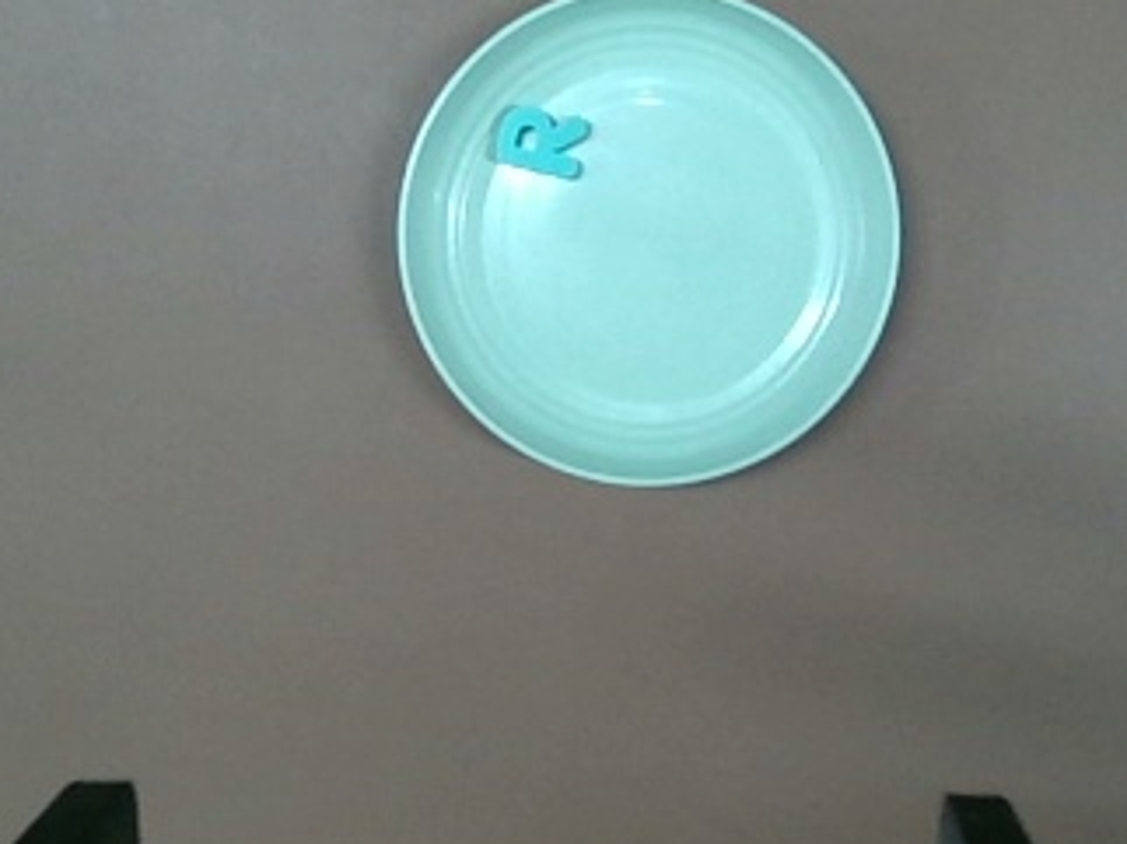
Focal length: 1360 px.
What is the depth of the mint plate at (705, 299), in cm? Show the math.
Actual size: about 20.1 cm
Edges: (397, 234), (901, 234)
Size in the image = 901 - 397 = 504 px
Distance from the camera = focal length * actual size / size in the image = 1360 * 20.1 / 504 = 54.2 cm
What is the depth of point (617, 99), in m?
0.557
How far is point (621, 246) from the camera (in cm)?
56.2
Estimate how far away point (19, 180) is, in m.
0.566
